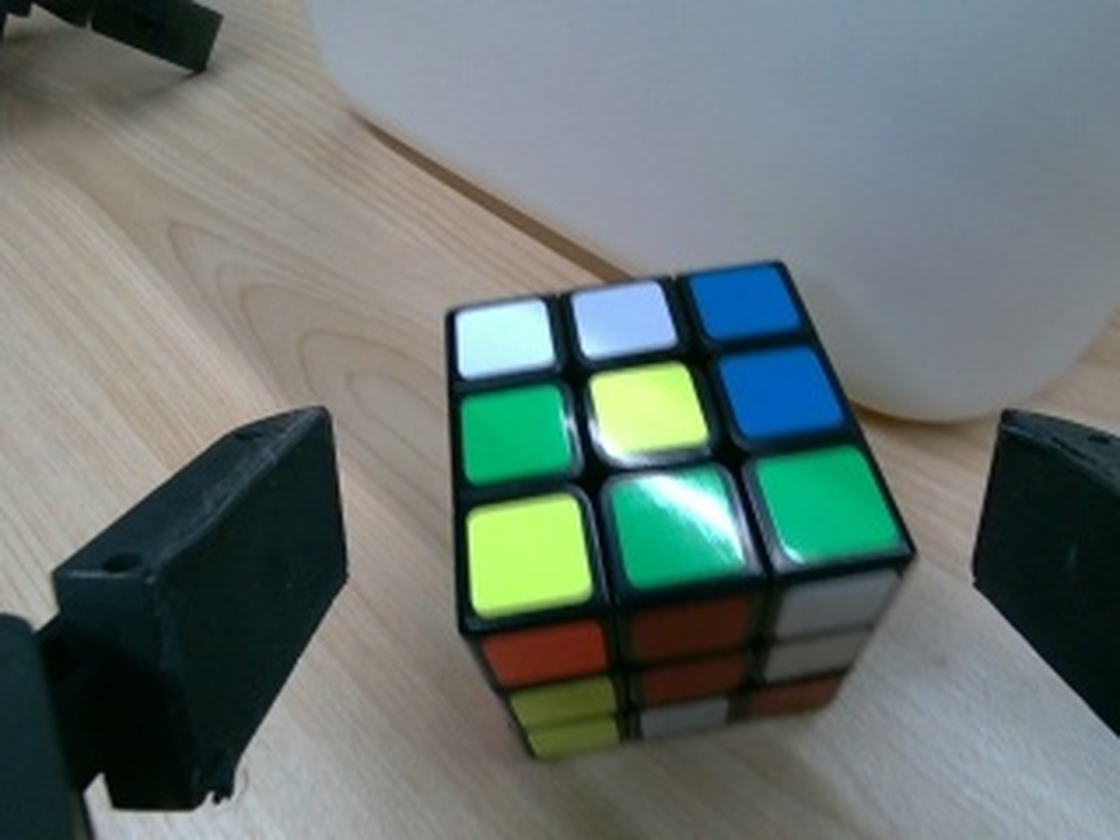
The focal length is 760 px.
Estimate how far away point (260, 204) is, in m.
0.240
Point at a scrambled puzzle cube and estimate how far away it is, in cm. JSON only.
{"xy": [684, 544], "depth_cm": 9.4}
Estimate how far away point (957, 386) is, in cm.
14.8
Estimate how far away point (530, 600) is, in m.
0.091
